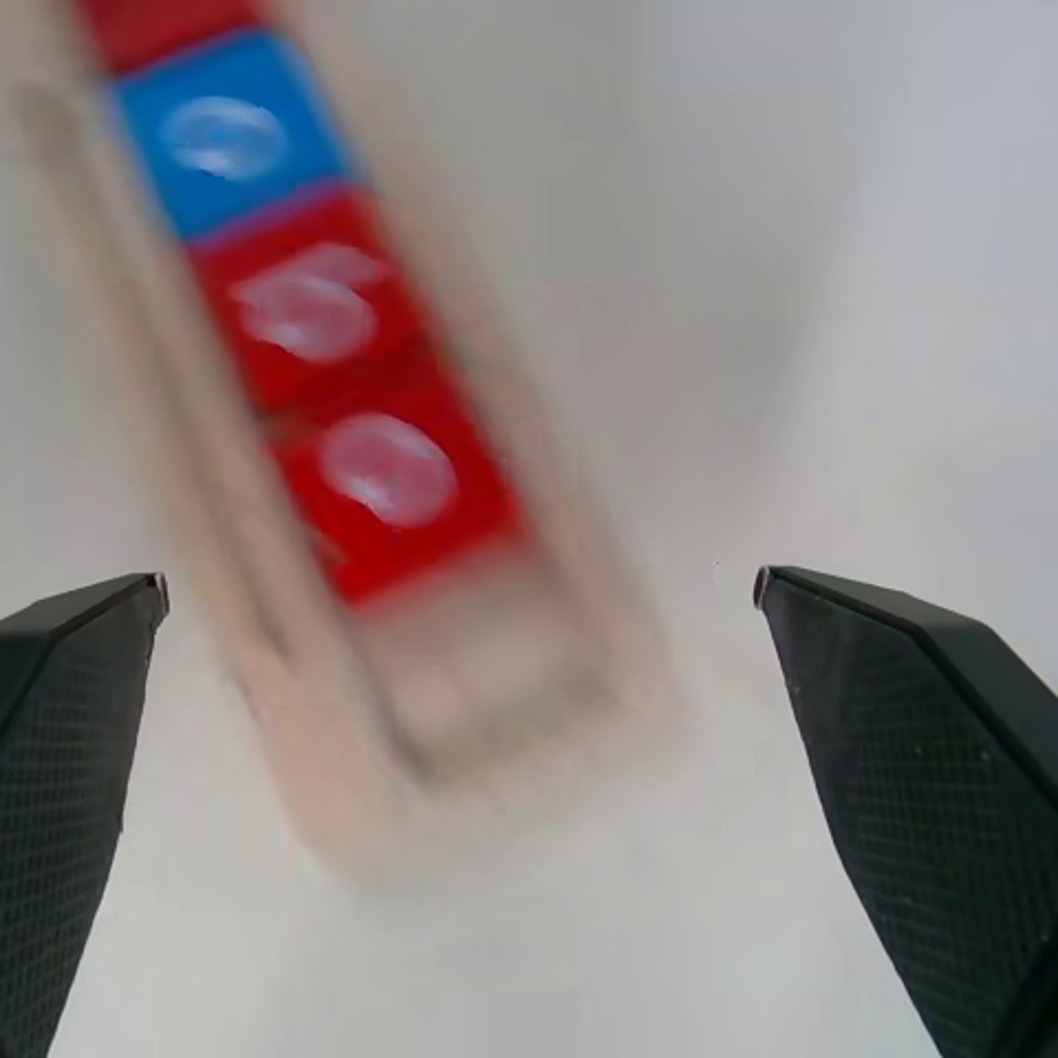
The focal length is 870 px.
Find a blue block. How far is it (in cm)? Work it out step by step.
Position in the image: (228, 120)
Endpoints: (148, 164), (316, 91)
Apparent size = √((316 − 148)² + (164 − 91)²) = 183 px
True size ≈ 3.4 cm
Distance = focal length × true size ÷ apparent size = 870 × 3.4 ÷ 183 = 16.2 cm
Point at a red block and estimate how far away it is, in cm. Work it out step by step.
Position in the image: (311, 298)
Endpoints: (225, 335), (394, 259)
Apparent size = √((394 − 225)² + (335 − 259)²) = 185 px
True size ≈ 3.3 cm
Distance = focal length × true size ÷ apparent size = 870 × 3.3 ÷ 185 = 15.5 cm
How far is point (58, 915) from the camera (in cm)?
7.2
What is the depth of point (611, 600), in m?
0.15
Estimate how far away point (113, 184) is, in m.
0.15
